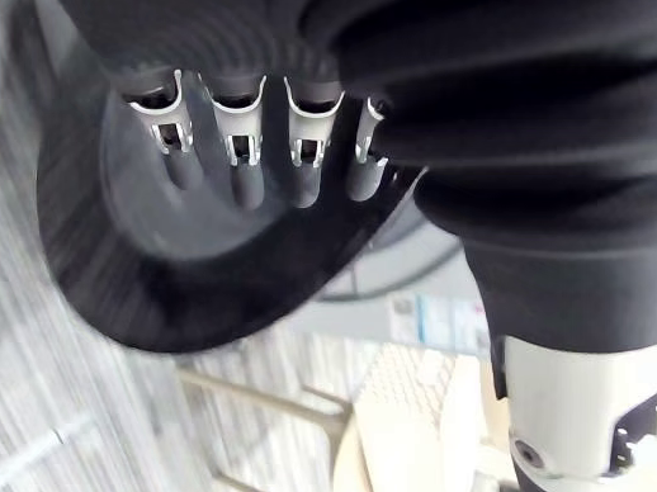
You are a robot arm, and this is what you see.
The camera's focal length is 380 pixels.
Q: Could you estimate how far pixel <598, 373> is from the camera?
A: Pixel <598, 373> sits about 3.2 inches away.
Q: Could you estimate how far pixel <429, 157> is from the camera?
A: Pixel <429, 157> sits about 2.8 inches away.
Q: Could you estimate how far pixel <180, 39> is from the camera?
A: Pixel <180, 39> sits about 3.1 inches away.
Q: Could you estimate how far pixel <184, 389> is from the camera?
A: Pixel <184, 389> sits about 31.6 inches away.
Q: Could you estimate how far pixel <29, 445> is from the camera?
A: Pixel <29, 445> sits about 22.6 inches away.
Q: Could you estimate how far pixel <581, 394> is from the camera?
A: Pixel <581, 394> sits about 3.4 inches away.
